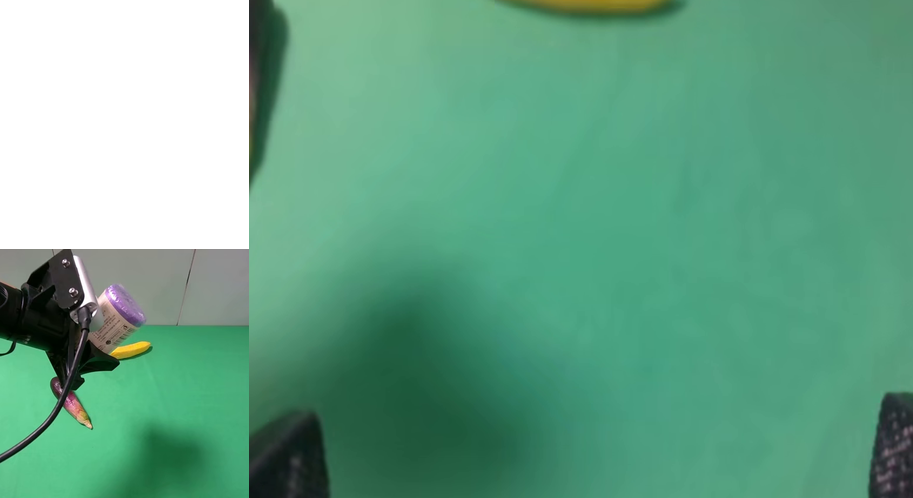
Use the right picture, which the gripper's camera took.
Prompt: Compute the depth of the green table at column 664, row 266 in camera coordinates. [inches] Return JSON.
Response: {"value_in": 17.0}

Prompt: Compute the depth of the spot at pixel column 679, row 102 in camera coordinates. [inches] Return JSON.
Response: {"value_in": 19.7}

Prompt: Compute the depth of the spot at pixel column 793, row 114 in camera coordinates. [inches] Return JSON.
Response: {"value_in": 19.6}

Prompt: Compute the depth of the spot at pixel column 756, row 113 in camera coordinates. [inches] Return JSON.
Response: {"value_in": 19.6}

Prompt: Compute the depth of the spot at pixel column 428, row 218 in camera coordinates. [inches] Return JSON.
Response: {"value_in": 17.5}

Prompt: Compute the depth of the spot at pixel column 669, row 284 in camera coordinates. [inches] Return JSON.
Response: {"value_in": 16.8}

